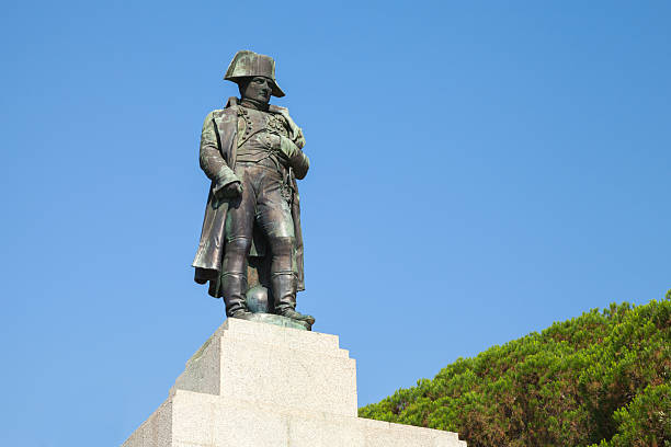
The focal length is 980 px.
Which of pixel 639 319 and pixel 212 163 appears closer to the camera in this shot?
pixel 212 163

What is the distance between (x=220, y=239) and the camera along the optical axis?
38.7 feet

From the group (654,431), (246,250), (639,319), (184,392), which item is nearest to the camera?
(184,392)

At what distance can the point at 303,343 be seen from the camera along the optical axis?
11.2 meters

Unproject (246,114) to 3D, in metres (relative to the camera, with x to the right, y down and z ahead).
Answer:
(-1.14, -1.39, 12.48)

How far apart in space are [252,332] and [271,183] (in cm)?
210

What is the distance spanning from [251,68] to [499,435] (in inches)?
421

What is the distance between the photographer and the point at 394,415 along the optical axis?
883 inches

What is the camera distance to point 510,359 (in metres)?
22.0

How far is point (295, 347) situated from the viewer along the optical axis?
1109 centimetres

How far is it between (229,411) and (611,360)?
984cm

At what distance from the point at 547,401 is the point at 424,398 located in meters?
3.54

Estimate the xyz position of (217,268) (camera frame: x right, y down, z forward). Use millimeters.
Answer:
(-1403, 542, 11664)

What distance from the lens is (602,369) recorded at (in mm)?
17844

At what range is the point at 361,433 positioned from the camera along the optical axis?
10.7m

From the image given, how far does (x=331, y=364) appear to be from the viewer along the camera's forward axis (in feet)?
36.6

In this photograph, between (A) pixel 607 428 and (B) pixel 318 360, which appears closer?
(B) pixel 318 360

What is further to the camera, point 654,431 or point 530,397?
point 530,397

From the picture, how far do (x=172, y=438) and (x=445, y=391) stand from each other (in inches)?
533

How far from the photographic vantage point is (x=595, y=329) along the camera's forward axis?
21.8 meters

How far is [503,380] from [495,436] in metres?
1.33

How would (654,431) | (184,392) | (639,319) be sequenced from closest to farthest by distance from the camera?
(184,392) → (654,431) → (639,319)

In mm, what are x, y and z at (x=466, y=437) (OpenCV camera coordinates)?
(2714, 4440, 20297)
